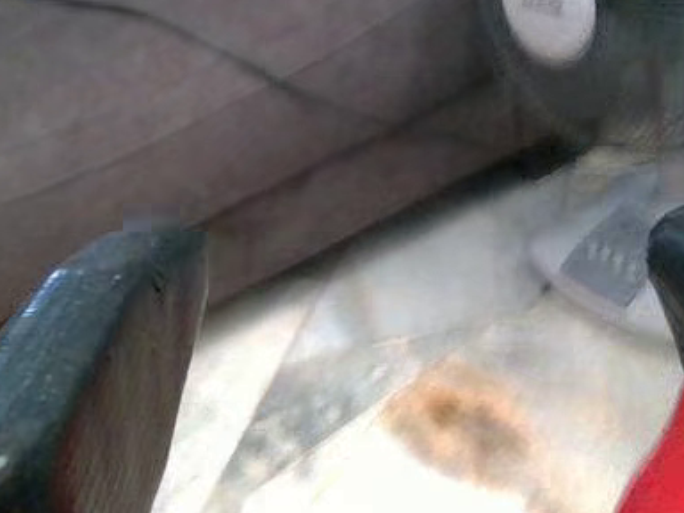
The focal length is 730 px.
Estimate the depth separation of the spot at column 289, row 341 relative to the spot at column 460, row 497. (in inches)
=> 8 inches
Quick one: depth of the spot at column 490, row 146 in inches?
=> 36 inches
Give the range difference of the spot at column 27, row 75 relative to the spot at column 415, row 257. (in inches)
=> -10 inches
